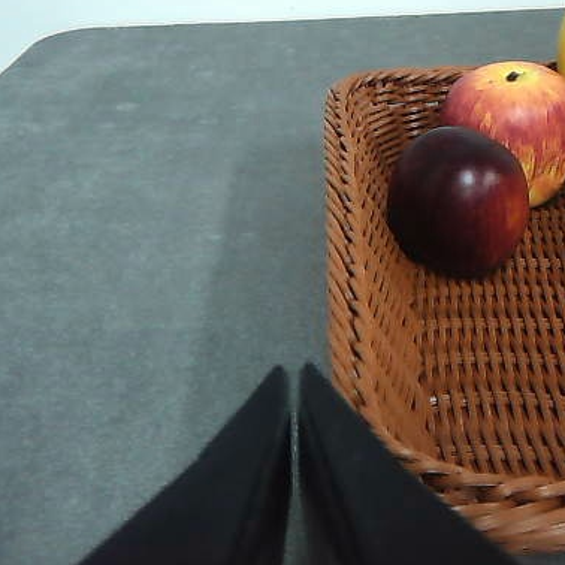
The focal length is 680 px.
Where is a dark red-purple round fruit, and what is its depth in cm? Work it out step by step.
Pixel: (458, 199)
Opposite edges: (393, 170), (521, 234)
Apparent size = sqrt((521 - 393)^2 + (234 - 170)^2) = 143 px
Real size ≈ 6.4 cm
Distance from the camera = focal length * real size / apparent size = 680 * 6.4 / 143 = 30.4 cm
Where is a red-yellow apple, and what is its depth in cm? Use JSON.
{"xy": [517, 102], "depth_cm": 32.7}
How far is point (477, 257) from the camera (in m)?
0.30
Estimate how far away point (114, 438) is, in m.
0.26
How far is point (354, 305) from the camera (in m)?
0.23
